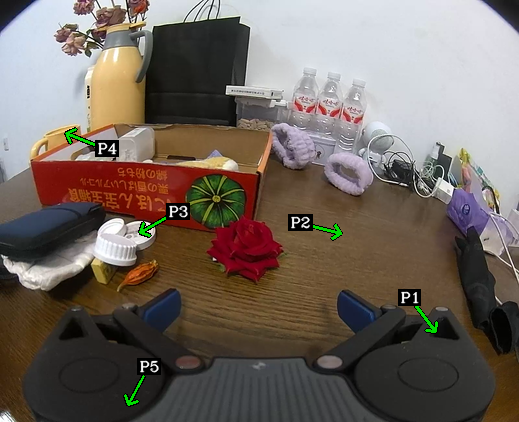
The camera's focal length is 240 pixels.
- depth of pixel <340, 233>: 28 centimeters.
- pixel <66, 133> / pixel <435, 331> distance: 60 centimeters.
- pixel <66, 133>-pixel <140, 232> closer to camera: Pixel <140, 232>.
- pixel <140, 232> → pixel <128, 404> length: 20 centimeters.
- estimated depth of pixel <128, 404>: 4 centimeters.
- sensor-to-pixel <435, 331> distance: 7 centimeters.
